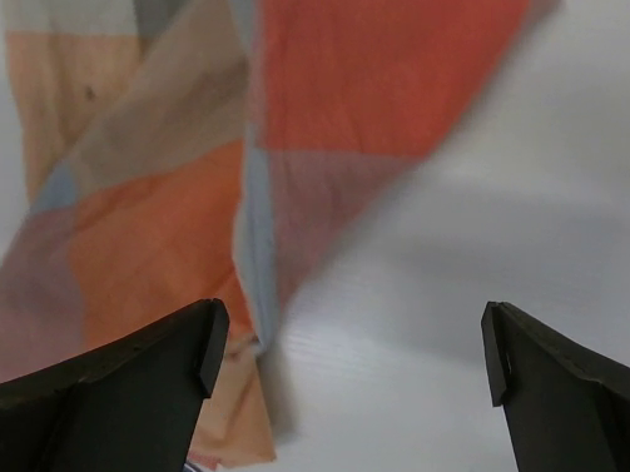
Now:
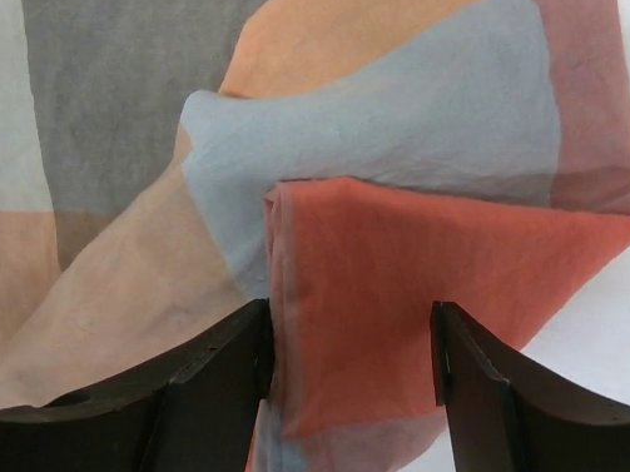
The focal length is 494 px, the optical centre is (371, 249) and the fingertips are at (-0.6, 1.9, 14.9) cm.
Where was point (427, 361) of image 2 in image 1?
[377, 111]
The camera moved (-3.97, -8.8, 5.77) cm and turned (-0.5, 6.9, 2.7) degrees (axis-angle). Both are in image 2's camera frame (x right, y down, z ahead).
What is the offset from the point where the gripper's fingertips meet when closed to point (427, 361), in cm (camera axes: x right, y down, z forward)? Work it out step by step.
Same point in image 1: (377, 111)
Lens distortion: small
Corrected for the turn = (377, 111) rotated by (0.5, -6.9, -2.7) degrees = (311, 107)
Parallax in y = 107 - 361 = -254 px
Pixels from centre = 107 - 249 = -142 px
Depth = (focal length × move down - pixels from centre × move ahead) / parallax = (494 × (-8.8) - (-142) × 5.77) / (-254) = (-4347.2 - (-819.34)) / (-254) = -3527.86 / (-254) = 13.9 cm
Right of the camera = (x - centre x) × depth / focal length = (427 - 371) × 13.9 / 494 = 1.6 cm
Down from the camera = (y - centre y) × depth / focal length = (361 - 249) × 13.9 / 494 = 3.2 cm
From the fingertips = (right, down, depth) - fingertips = (1.6, 3.2, 13.9) - (-0.6, 1.9, 14.9) = (2.2, 1.3, -1.0) cm
Between the fingers? maybe
